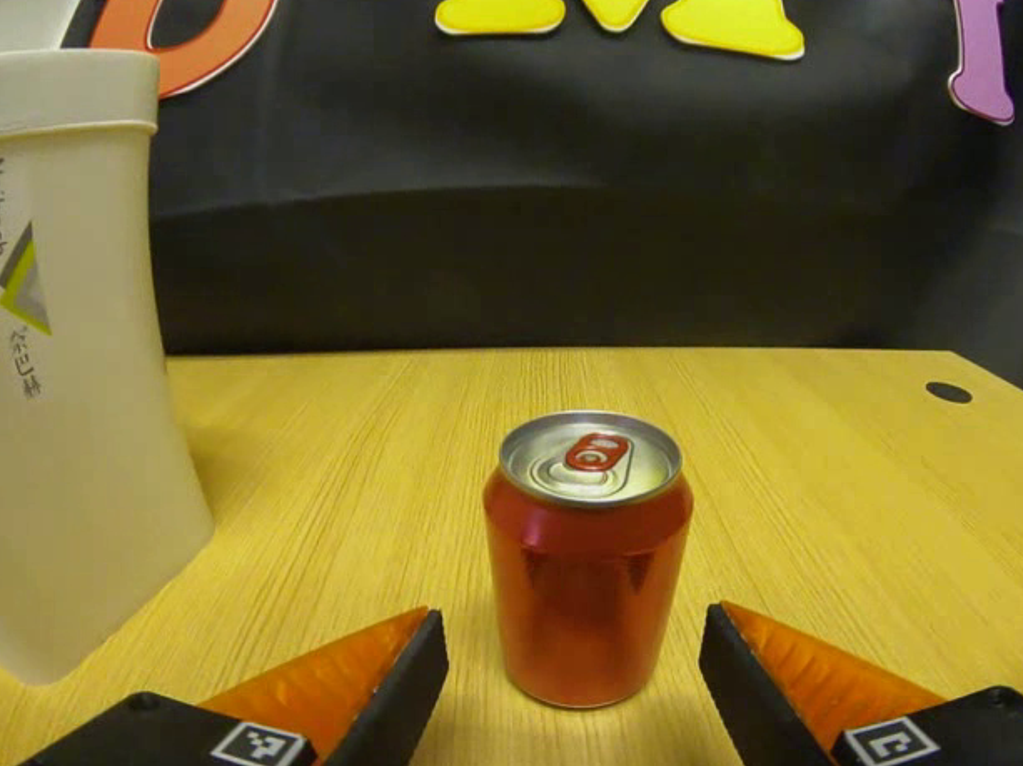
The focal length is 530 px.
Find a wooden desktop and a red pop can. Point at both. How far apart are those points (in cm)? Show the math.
Wooden desktop: pixel (855, 524), depth ≈ 28.9 cm
Red pop can: pixel (588, 564), depth ≈ 13.7 cm
Gap across the image ≈ 16.8 cm
Depth gap = 28.9 − 13.7 = 15.2 cm
Distance = √(gap across the image² + depth gap²) = √(16.8² + 15.2²) = 22.7 cm
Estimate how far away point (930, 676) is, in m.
0.176
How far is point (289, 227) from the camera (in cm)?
42.9
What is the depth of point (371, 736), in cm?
8.1
